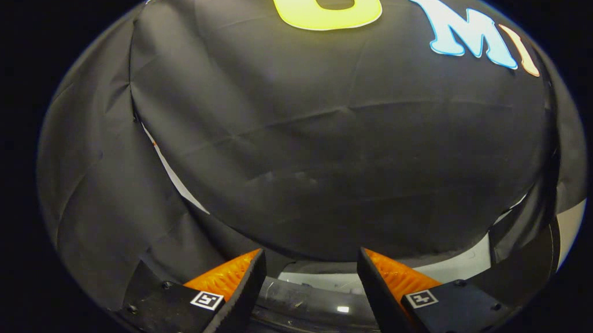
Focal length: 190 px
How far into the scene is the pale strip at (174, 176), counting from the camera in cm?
56.7
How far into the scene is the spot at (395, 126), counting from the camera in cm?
48.1
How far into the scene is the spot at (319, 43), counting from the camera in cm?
39.4
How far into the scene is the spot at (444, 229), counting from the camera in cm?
64.9
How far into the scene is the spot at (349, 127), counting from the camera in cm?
51.2
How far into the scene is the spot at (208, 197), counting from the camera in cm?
65.5
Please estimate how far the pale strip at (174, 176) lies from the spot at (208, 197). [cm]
16.5
